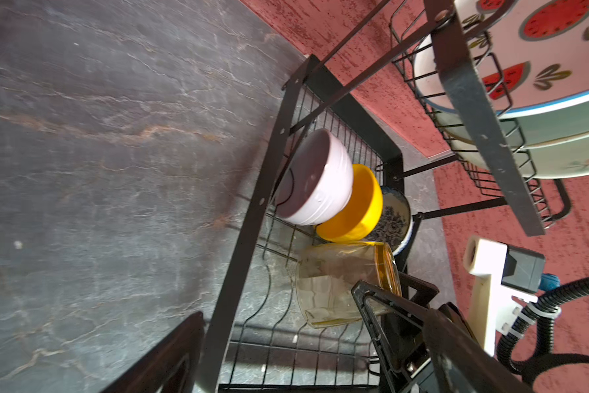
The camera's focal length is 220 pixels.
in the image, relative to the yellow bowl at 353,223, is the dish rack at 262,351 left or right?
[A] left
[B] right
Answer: A
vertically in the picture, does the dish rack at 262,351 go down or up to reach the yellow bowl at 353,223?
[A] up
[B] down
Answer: A
